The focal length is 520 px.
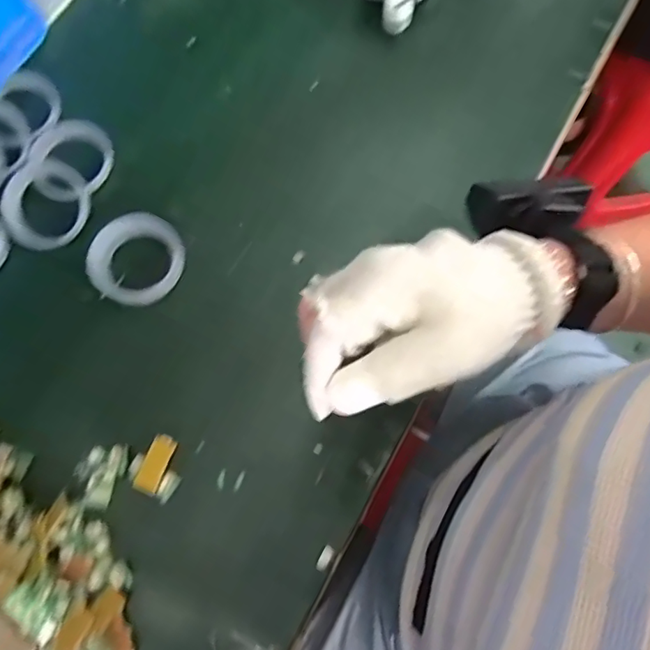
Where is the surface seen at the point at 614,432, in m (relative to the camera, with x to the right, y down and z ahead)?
(0.128, 0.048, 0.231)

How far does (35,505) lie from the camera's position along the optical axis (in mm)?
326

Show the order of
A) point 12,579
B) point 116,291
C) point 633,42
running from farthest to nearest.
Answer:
point 633,42
point 116,291
point 12,579

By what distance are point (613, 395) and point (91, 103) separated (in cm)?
42.8

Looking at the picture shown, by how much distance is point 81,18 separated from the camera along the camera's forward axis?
1.397 feet

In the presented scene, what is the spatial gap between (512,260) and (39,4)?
1.416 ft

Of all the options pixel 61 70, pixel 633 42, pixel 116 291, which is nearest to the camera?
pixel 116 291

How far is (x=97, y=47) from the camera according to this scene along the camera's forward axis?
42.7 centimetres

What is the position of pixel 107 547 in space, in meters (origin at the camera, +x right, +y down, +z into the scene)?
(-0.132, 0.135, 0.318)

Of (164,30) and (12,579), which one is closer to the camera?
(12,579)

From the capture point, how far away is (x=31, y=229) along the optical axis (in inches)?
15.11

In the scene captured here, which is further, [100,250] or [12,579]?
[100,250]

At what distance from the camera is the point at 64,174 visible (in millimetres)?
382

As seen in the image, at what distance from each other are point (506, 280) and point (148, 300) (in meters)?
0.238

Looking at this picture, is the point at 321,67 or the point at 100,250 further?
the point at 321,67

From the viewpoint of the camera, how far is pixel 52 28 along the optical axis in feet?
1.384

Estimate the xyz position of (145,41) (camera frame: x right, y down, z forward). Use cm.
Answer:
(-14.8, -23.4, 43.2)

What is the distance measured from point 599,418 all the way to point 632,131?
0.877 metres

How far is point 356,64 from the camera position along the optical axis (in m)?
0.447

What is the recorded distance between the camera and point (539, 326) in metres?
0.267

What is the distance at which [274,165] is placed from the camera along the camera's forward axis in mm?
453

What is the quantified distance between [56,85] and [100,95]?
0.111 ft

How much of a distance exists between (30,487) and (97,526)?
5.1 cm
